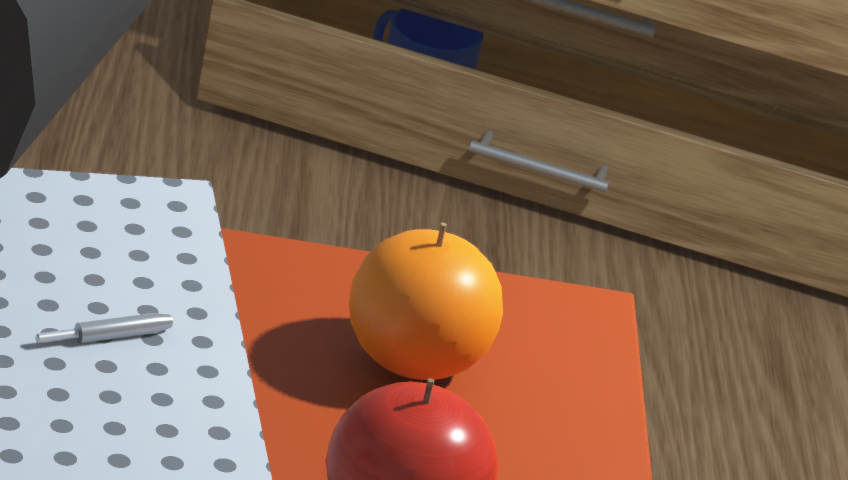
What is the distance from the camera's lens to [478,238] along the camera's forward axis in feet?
8.83

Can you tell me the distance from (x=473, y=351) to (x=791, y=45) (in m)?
1.35

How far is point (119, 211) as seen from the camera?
128.0 centimetres

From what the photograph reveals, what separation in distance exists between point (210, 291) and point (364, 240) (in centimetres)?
141.3

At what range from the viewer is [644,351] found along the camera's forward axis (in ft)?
8.47

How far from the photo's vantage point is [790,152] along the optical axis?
2895mm

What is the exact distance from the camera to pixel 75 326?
119.1 centimetres

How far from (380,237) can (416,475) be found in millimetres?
1584

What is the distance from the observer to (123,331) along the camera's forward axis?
1194 millimetres

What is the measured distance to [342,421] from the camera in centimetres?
110.5

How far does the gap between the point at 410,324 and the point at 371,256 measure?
3.7 cm

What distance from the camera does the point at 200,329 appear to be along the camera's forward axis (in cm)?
121.5

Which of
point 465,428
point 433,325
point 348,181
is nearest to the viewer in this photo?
point 465,428

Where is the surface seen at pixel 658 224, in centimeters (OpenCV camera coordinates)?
(21.5, -1.4, 270.7)

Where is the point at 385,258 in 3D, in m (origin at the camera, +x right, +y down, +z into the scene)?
(-0.016, 0.007, 1.192)

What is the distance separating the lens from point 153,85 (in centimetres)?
281.8

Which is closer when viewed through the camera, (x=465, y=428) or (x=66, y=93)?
(x=66, y=93)

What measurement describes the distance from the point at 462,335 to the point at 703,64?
5.064 feet

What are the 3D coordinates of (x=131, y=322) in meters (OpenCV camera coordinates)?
(-0.118, 0.033, 1.196)

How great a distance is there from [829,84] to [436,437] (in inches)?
64.61

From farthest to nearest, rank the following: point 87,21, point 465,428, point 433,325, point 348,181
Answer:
point 348,181 > point 433,325 > point 465,428 > point 87,21

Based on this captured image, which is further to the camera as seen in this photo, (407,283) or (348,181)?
(348,181)
